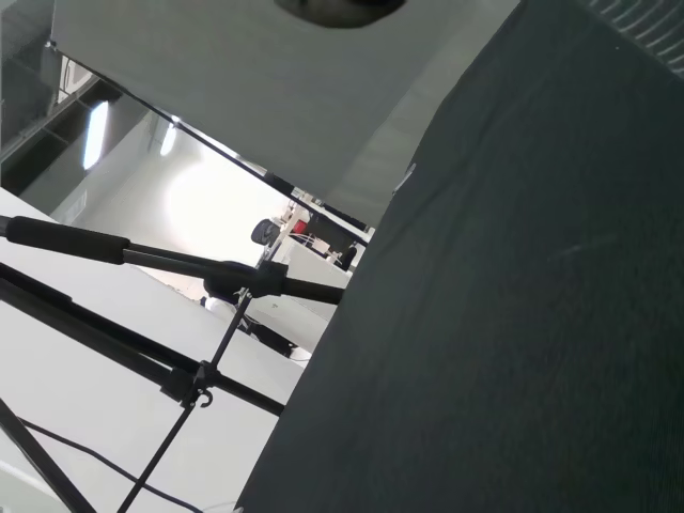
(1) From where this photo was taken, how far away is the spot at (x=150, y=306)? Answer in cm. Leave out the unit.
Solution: 266.9
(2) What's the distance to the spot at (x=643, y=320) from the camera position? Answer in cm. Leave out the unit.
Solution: 17.2
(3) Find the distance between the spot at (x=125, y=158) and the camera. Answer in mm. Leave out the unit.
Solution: 7114
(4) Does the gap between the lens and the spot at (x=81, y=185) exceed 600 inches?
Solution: No
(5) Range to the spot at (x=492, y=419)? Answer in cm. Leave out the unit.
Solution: 21.7
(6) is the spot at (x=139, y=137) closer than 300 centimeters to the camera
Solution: No
